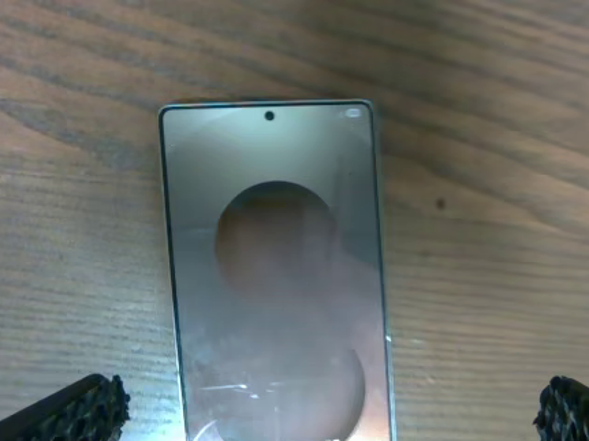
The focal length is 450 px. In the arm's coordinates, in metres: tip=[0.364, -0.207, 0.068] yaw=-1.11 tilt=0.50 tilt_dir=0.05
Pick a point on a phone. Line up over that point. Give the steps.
Phone: at (275, 273)
Where the gripper would land: (289, 337)
Offset right in the image ≈ -0.006 m
Offset up in the image ≈ 0.023 m
Image right, in the arm's axes = (cos(yaw), sin(yaw)) = (cos(-1.11), sin(-1.11)) = (0.445, -0.896)
Image up, in the arm's axes = (-sin(yaw), cos(yaw)) = (0.896, 0.445)
Move = offset right × image right + offset up × image up = -0.006 × (0.445, -0.896) + 0.023 × (0.896, 0.445) = (0.018, 0.016) m
New position = tip + move = (0.364, -0.207) + (0.018, 0.016) = (0.382, -0.191) m
Distance to move = √(0.018² + 0.016²) = 0.024 m
Lined up to begin with (within 0.02 m)? 0.024 ≥ 0.02, so no
